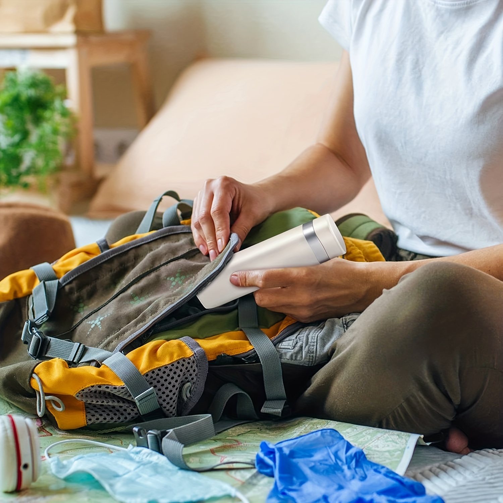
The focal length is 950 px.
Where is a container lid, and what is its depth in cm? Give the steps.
Pixel: (329, 236)
Edges: (319, 217), (339, 255)
Apparent size = sqrt((339 - 319)**2 + (255 - 217)**2) = 43 px
Real size ~ 6.0 cm
Distance from the camera = focal length * real size / apparent size = 950 * 6.0 / 43 = 132.6 cm
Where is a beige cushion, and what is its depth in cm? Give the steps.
Pixel: (226, 131)
Edges: (91, 204), (328, 95)
Apparent size = sqrt((328 - 91)**2 + (204 - 95)**2) = 261 px
Real size ~ 63.1 cm
Distance from the camera = focal length * real size / apparent size = 950 * 63.1 / 261 = 229.7 cm
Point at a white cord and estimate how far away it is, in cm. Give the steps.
Pixel: (82, 441)
Edges: (46, 447), (126, 448)
Apparent size = sqrt((126 - 46)**2 + (448 - 447)**2) = 80 px
Real size ~ 10.3 cm
Distance from the camera = focal length * real size / apparent size = 950 * 10.3 / 80 = 122.3 cm
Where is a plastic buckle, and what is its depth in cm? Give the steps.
Pixel: (32, 339)
Edges: (28, 321), (37, 358)
Apparent size = sqrt((37 - 28)**2 + (358 - 321)**2) = 38 px
Real size ~ 5.3 cm
Distance from the camera = focal length * real size / apparent size = 950 * 5.3 / 38 = 132.5 cm
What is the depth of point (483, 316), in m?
1.166
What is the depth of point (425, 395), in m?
1.214
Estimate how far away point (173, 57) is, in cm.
287.7
